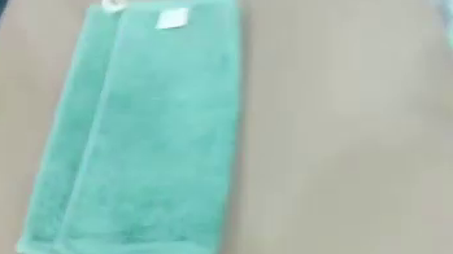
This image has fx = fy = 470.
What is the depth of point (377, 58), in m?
0.508
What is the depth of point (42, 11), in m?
0.588
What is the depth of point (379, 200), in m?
0.427
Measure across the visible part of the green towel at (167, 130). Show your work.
Real size ≈ 19.5 cm
Opposite edges: (57, 111), (235, 142)
Size in pixels = √((235 − 57)² + (142 − 111)²) = 181 px
